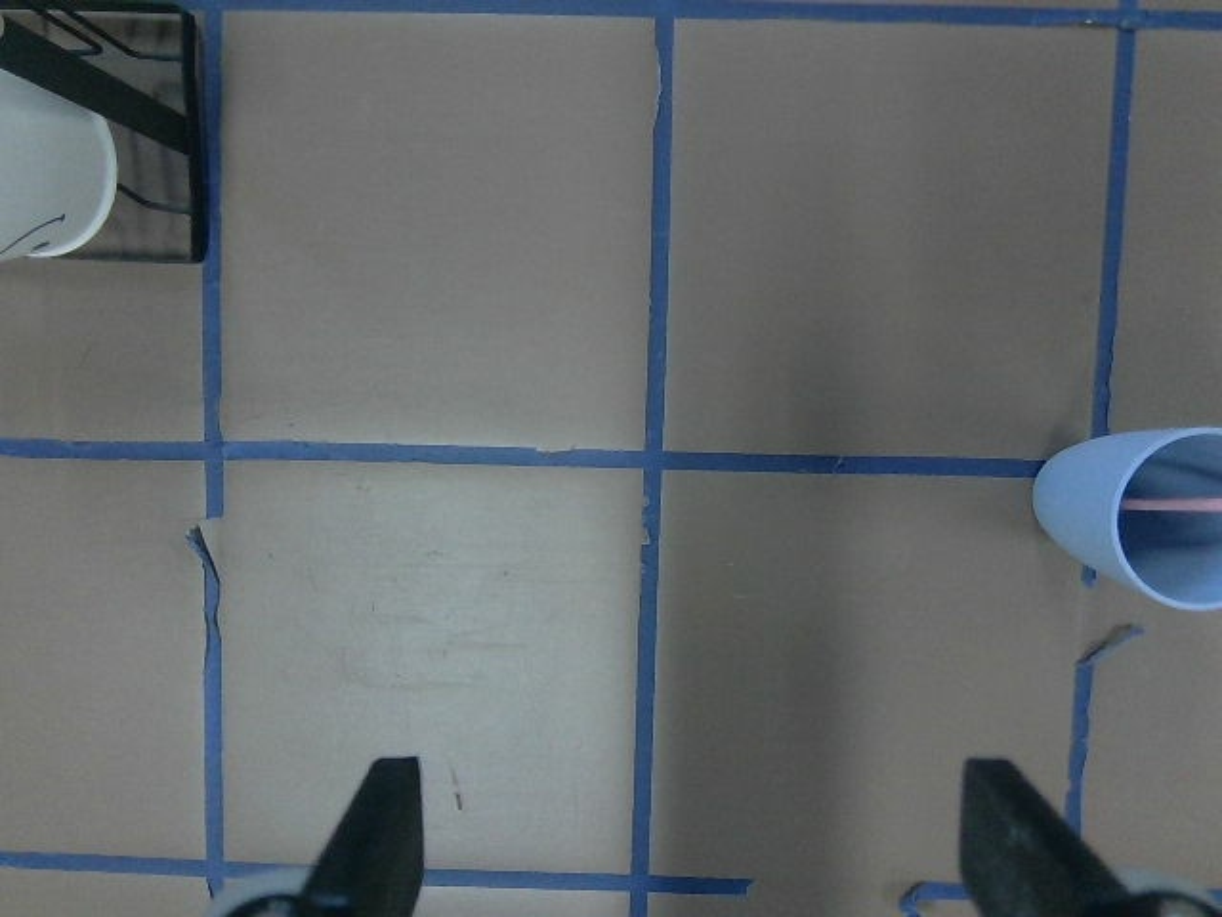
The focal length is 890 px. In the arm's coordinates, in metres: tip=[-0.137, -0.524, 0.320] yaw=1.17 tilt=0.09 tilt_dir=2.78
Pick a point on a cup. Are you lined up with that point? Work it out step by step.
Cup: pixel (1165, 554)
Spot straight below the gripper: (646, 555)
Error right in the picture ≈ 0.259 m
Error up in the picture ≈ 0.000 m
Picture right, in the arm's axes = (cos(yaw), sin(yaw)) = (cos(1.17), sin(1.17)) = (0.390, 0.921)
Picture up, in the arm's axes = (-sin(yaw), cos(yaw)) = (-0.921, 0.390)
Move = error right · picture right + error up · picture up = 0.259 · (0.390, 0.921) + 0.000 · (-0.921, 0.390) = (0.101, 0.239) m
Target = tip + move = (-0.137, -0.524) + (0.101, 0.239) = (-0.036, -0.285) m
Distance to move = √(0.101² + 0.239²) = 0.259 m
Lined up (within 0.02 m)? 0.259 ≥ 0.02, so no
